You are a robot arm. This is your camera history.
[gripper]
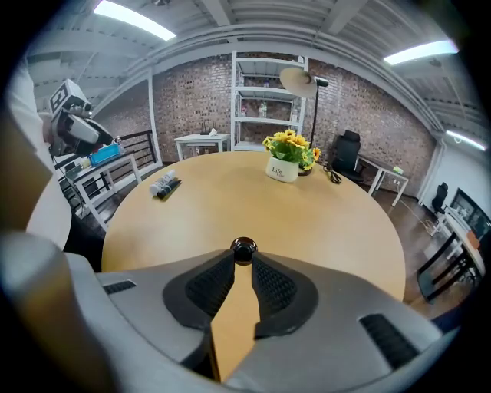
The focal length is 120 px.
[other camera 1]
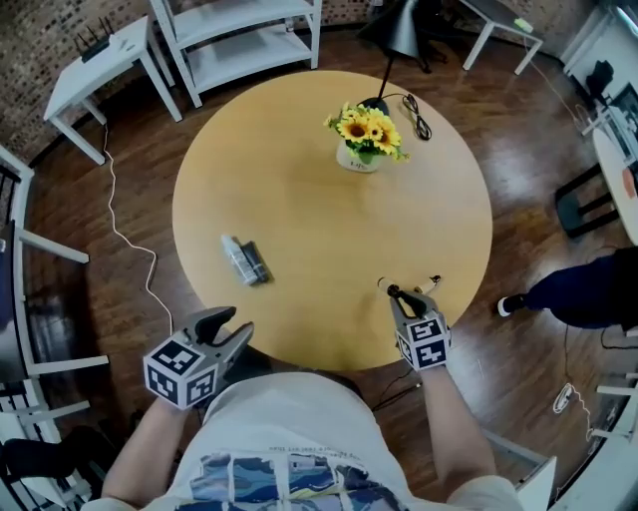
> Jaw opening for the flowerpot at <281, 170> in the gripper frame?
2.9 inches
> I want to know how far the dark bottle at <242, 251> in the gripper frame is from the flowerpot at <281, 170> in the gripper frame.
14.2 inches
